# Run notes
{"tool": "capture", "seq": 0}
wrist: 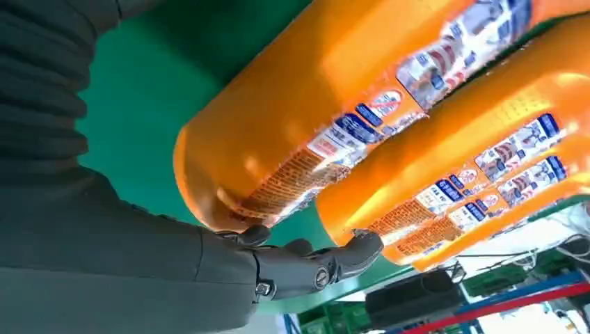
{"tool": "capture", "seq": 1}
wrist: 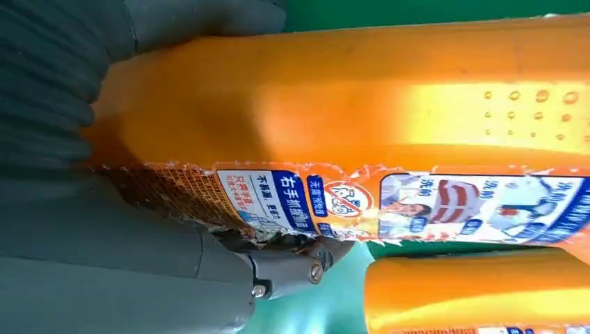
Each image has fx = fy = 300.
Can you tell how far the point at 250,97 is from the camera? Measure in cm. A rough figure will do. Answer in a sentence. Judging by eye, the point at 250,97 is 9 cm from the camera.
